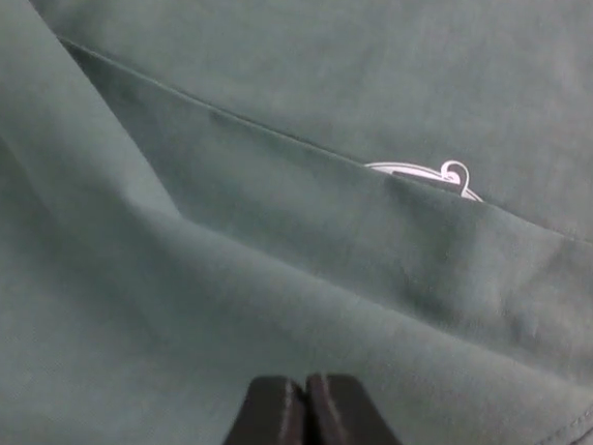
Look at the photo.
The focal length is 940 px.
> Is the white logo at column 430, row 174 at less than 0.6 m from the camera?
yes
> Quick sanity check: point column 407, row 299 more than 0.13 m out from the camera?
yes
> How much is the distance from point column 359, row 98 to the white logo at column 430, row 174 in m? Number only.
0.034
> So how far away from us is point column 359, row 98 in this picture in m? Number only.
0.298
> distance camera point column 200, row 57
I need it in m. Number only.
0.306
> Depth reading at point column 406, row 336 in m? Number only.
0.263
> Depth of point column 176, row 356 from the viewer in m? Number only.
0.269
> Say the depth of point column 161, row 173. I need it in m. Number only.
0.290
